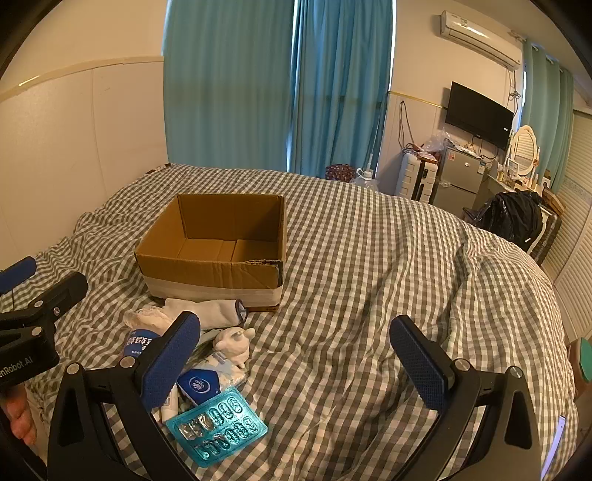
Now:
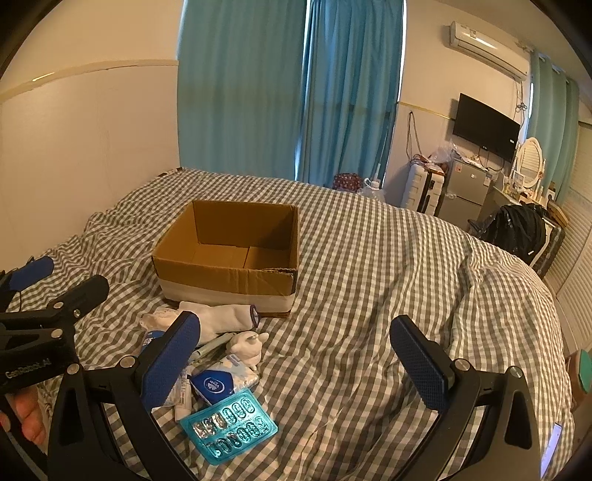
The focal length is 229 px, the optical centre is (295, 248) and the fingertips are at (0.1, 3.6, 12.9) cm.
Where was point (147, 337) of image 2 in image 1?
[131, 336]
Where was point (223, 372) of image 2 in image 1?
[208, 370]
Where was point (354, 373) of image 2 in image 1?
[346, 368]
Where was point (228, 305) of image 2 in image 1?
[213, 301]
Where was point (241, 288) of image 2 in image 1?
[225, 282]
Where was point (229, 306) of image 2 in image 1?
[215, 301]
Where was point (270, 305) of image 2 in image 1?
[257, 299]
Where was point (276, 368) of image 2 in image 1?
[265, 365]
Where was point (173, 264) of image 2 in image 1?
[157, 260]
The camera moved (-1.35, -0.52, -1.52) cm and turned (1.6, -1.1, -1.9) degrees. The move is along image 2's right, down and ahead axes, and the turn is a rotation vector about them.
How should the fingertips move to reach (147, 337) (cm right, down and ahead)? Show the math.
Same point in image 1: (131, 336)
Lens distortion: too large to triangulate
Depth by eye ≈ 21.5 cm
Right of the camera ≈ -17.7 cm
Down from the camera ≈ 10.7 cm
From the fingertips = (right, down, depth) − fingertips = (-17.7, 10.7, 21.5) − (0.1, 3.6, 12.9) = (-17.8, 7.1, 8.6) cm
Would the fingertips close on that exact spot? no
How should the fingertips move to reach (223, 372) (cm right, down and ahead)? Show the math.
Same point in image 1: (208, 370)
Lens distortion: too large to triangulate
Depth by eye ≈ 23.6 cm
Right of the camera ≈ -8.7 cm
Down from the camera ≈ 14.9 cm
From the fingertips = (right, down, depth) − fingertips = (-8.7, 14.9, 23.6) − (0.1, 3.6, 12.9) = (-8.8, 11.3, 10.7) cm
Would the fingertips close on that exact spot? no
